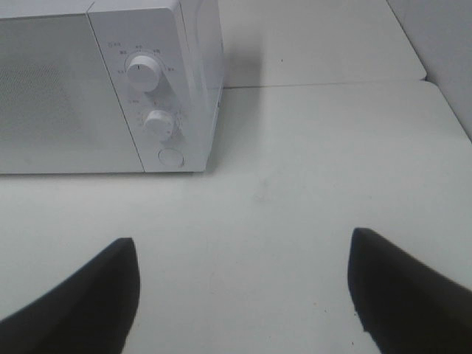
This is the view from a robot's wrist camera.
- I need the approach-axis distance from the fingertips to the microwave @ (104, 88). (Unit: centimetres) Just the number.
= 36.0
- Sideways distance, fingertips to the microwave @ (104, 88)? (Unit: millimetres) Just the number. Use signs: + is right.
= -154
